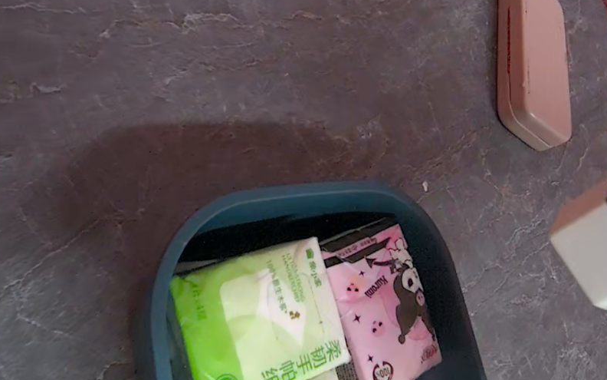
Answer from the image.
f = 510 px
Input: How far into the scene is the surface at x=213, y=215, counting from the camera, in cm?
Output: 20.5 cm
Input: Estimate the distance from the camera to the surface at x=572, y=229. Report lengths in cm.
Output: 15.5 cm
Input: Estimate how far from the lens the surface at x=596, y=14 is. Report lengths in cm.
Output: 66.2 cm
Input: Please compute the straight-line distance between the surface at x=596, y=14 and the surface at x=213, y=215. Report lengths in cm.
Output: 65.3 cm
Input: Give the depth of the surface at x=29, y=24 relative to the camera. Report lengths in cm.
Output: 25.0 cm
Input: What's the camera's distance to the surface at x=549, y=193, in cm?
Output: 47.5 cm
